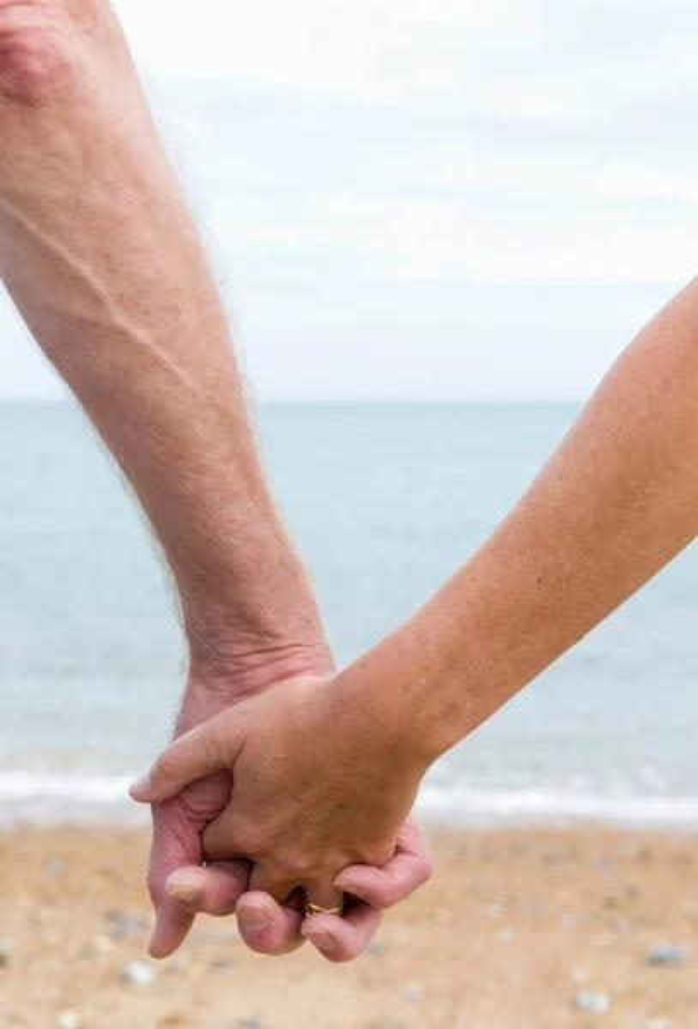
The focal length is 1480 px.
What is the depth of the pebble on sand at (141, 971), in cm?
293.7
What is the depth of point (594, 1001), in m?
2.850
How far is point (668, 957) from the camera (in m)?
3.169
